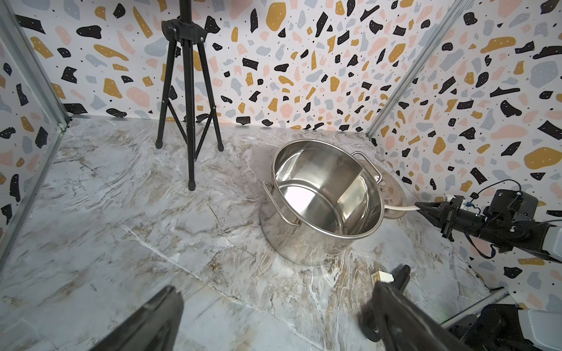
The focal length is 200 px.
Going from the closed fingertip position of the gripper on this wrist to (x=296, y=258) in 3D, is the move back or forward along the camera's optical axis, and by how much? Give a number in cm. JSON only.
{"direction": "forward", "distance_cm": 35.4}

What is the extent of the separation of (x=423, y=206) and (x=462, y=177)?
0.25 metres

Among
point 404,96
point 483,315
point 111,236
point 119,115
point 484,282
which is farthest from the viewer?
point 404,96

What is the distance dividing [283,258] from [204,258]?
0.18 m

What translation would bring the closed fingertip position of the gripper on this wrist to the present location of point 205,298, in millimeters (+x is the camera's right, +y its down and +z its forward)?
(-139, 158, 284)

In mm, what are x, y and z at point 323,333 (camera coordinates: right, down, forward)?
(94, 288, 402)

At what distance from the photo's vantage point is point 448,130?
73.0cm

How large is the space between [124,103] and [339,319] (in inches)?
31.23

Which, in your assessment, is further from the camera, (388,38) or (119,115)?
(388,38)

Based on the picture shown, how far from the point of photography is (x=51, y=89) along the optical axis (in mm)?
505

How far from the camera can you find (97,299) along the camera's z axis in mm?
334

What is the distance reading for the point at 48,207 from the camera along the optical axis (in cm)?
39.6

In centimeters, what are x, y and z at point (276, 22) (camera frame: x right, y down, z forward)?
(-0.4, -43.2, 56.5)

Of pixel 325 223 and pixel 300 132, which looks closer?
pixel 325 223

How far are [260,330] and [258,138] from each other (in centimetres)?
54.4

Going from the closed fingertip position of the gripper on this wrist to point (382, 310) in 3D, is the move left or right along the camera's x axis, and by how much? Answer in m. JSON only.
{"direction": "right", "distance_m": 0.046}

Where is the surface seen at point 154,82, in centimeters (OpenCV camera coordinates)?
(-36.0, -27.6, 57.7)

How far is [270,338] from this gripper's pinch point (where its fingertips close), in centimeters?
35.6

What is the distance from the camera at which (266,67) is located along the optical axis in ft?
2.13

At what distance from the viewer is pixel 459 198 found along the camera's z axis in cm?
54.8

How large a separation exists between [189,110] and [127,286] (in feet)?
1.09

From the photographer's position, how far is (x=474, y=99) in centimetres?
66.1

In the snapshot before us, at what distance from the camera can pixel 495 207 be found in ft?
1.60

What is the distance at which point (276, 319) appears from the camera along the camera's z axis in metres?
0.39

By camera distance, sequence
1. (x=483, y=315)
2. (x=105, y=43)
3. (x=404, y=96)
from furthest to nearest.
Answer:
(x=404, y=96)
(x=105, y=43)
(x=483, y=315)

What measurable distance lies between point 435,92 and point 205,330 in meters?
1.02

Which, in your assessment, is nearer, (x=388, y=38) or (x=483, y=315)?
(x=483, y=315)
